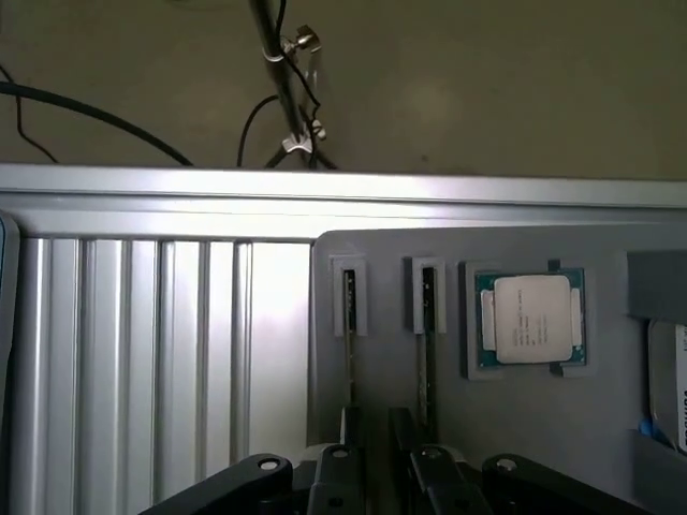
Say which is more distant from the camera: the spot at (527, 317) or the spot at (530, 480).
spot at (527, 317)
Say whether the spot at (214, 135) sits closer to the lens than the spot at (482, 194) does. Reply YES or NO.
NO.
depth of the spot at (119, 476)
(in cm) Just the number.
21.2
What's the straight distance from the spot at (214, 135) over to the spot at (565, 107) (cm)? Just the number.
92.6
